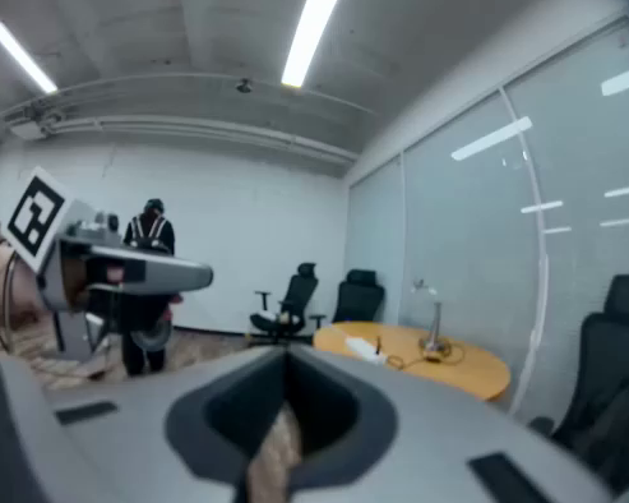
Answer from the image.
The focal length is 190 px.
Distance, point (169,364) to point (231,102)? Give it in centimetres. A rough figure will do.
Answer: 349 cm
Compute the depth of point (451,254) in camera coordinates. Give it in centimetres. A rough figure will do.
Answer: 127 cm
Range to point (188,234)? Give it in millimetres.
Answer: 2265 mm
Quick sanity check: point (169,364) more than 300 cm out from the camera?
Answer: No
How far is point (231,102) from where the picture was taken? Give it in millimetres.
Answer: 2288 mm
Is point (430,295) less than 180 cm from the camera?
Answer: Yes
